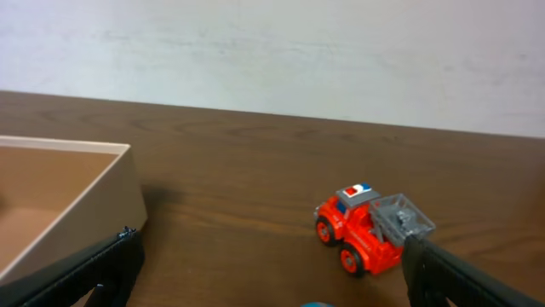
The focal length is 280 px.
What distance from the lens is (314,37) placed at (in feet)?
1.703

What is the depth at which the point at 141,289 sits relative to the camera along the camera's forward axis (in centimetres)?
25.6

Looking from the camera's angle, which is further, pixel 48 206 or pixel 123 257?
pixel 48 206

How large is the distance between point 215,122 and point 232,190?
0.221 metres

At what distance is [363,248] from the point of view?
25.9 cm

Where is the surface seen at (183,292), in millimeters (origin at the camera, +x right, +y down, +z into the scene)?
(-80, 130, 255)

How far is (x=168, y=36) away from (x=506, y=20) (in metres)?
0.616

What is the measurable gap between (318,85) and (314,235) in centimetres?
34.0

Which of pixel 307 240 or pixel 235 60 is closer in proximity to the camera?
pixel 307 240

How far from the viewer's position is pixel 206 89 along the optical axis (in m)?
0.598

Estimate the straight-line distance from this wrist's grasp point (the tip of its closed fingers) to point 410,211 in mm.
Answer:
194

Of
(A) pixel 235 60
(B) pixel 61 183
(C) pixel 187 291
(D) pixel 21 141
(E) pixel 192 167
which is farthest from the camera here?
(A) pixel 235 60

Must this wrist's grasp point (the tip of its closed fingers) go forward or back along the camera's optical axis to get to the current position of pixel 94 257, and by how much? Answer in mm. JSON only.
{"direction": "back", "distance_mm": 20}

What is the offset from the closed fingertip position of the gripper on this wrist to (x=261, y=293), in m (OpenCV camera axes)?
(-0.007, 0.098, 0.163)

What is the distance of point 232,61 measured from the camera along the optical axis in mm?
561

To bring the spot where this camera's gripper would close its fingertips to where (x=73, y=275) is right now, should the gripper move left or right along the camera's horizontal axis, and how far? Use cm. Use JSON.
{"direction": "left", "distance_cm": 4.8}

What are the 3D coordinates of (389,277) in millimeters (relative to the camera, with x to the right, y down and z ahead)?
(122, 127, 279)

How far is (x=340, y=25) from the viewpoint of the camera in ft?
1.651

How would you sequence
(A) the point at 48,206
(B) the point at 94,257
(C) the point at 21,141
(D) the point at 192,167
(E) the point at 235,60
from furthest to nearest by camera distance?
(E) the point at 235,60 → (D) the point at 192,167 → (A) the point at 48,206 → (C) the point at 21,141 → (B) the point at 94,257

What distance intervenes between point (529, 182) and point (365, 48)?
0.347 metres

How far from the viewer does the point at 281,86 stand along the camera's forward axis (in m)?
0.575

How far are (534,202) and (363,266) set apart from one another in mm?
323

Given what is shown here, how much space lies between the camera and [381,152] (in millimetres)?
496

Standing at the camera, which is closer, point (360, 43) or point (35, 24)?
point (360, 43)

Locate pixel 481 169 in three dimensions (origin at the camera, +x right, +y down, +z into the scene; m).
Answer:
(0.358, 0.029, 0.463)

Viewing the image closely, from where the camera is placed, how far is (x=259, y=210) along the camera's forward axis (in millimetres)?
354

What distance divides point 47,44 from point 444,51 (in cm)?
81.0
